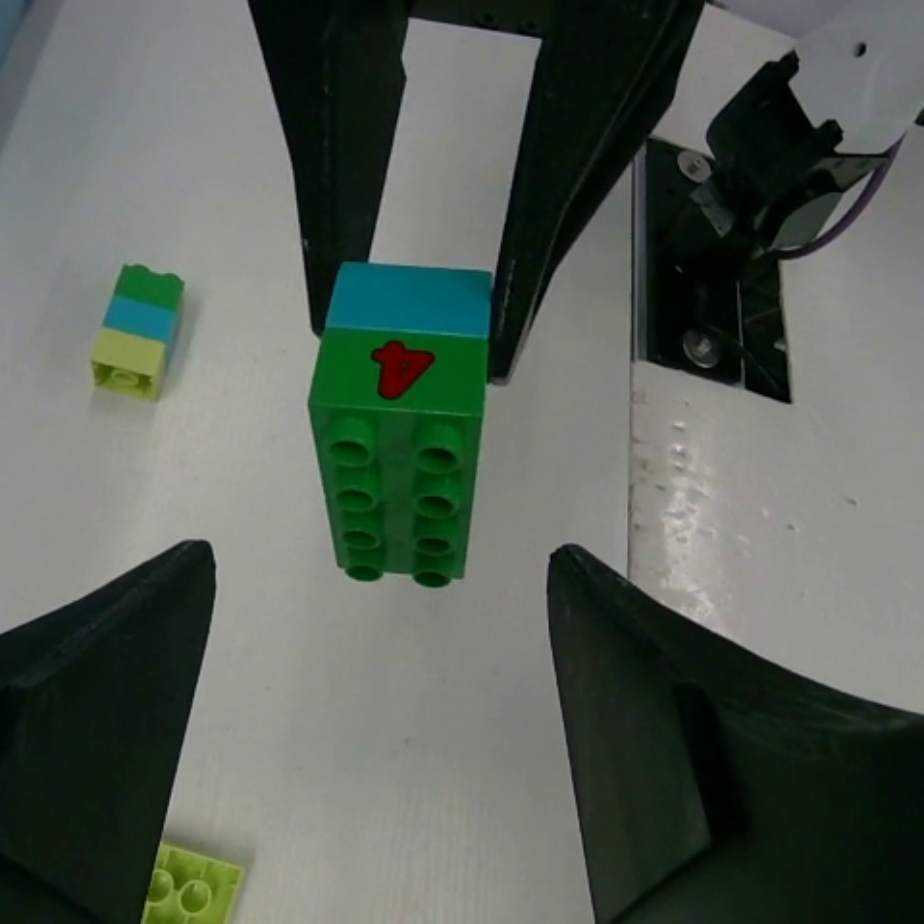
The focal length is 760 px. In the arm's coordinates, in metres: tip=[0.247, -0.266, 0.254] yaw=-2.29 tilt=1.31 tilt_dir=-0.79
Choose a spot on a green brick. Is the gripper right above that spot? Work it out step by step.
Green brick: at (399, 457)
Spot straight below the gripper: (354, 582)
Gap right in the picture ≈ 0.000 m
Gap up in the picture ≈ 0.014 m
Picture right, in the arm's axes = (cos(yaw), sin(yaw)) = (cos(-2.29), sin(-2.29)) = (-0.659, -0.752)
Picture up, in the arm's axes = (-sin(yaw), cos(yaw)) = (0.752, -0.659)
Move = gap right × picture right + gap up × picture up = 0.000 × (-0.659, -0.752) + 0.014 × (0.752, -0.659) = (0.011, -0.009) m
New position = tip + move = (0.247, -0.266) + (0.011, -0.009) = (0.258, -0.275) m
Distance to move = √(0.011² + (-0.009)²) = 0.014 m
Lined up (within 0.02 m)? 0.014 < 0.02, so yes
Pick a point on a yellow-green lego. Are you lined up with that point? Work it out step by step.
Yellow-green lego: at (193, 886)
Spot straight below the gripper: (354, 582)
Gap right in the picture ≈ -0.019 m
Gap up in the picture ≈ -0.075 m
Picture right, in the arm's axes = (cos(yaw), sin(yaw)) = (cos(-2.29), sin(-2.29)) = (-0.659, -0.752)
Picture up, in the arm's axes = (-sin(yaw), cos(yaw)) = (0.752, -0.659)
Move = gap right × picture right + gap up × picture up = -0.019 × (-0.659, -0.752) + (-0.075) × (0.752, -0.659) = (-0.044, 0.064) m
New position = tip + move = (0.247, -0.266) + (-0.044, 0.064) = (0.203, -0.202) m
Distance to move = √((-0.044)² + 0.064²) = 0.078 m
Lined up (within 0.02 m)? 0.078 ≥ 0.02, so no
